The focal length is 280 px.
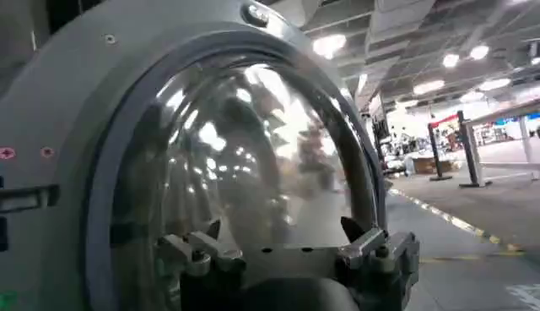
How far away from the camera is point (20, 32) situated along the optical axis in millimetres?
252

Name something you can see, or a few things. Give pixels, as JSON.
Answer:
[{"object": "glass bowl", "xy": [244, 152]}]

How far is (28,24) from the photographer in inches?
10.24

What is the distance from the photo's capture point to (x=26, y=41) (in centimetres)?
25.5

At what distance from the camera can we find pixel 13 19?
0.820 ft
